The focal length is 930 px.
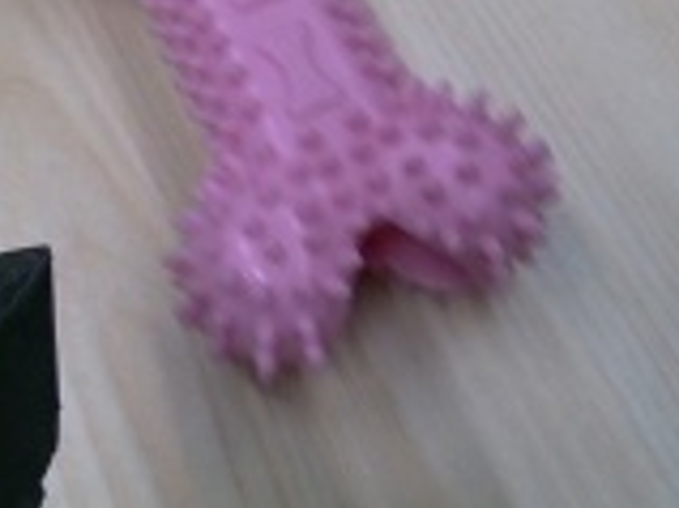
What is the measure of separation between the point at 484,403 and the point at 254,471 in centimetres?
3.8

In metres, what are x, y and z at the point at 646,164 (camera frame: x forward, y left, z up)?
(0.164, -0.053, 0.016)

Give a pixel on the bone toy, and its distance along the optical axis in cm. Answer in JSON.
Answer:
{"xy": [279, 44], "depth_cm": 13.8}

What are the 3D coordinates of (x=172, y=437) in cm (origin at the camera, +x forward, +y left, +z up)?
(14.7, 2.7, -2.9)

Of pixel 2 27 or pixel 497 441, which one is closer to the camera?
pixel 497 441

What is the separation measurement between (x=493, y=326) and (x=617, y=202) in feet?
0.103

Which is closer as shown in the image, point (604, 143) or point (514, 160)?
point (514, 160)

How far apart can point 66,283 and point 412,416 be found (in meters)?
0.062

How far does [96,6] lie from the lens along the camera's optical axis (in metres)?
0.174

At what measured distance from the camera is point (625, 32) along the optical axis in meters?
0.173

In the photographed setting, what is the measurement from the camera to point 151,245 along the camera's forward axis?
0.158 m

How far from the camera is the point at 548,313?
0.155 m

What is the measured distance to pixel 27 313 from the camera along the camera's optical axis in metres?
0.086

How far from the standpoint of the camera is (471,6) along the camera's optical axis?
0.175 metres

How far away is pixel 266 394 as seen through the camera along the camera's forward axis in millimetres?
149

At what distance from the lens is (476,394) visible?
0.150 metres

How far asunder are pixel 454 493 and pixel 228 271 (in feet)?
0.167
